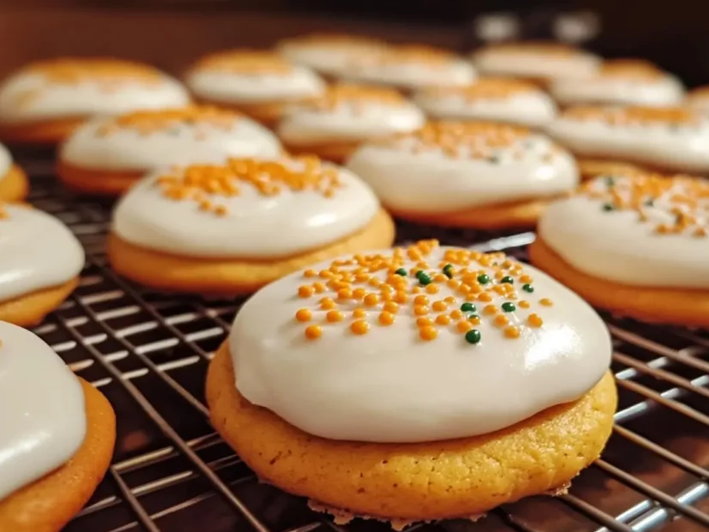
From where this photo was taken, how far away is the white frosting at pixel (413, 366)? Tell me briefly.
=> About 19 centimetres.
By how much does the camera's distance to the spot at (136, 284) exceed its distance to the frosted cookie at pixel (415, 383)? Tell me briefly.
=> Looks like 7 centimetres.
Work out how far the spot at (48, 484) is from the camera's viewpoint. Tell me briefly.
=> About 18 centimetres from the camera.
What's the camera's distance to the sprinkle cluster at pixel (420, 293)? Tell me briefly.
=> Estimated at 21 centimetres.
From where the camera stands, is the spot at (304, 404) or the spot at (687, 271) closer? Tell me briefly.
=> the spot at (304, 404)
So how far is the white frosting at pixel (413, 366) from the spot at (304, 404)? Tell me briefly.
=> My estimate is 2 centimetres.
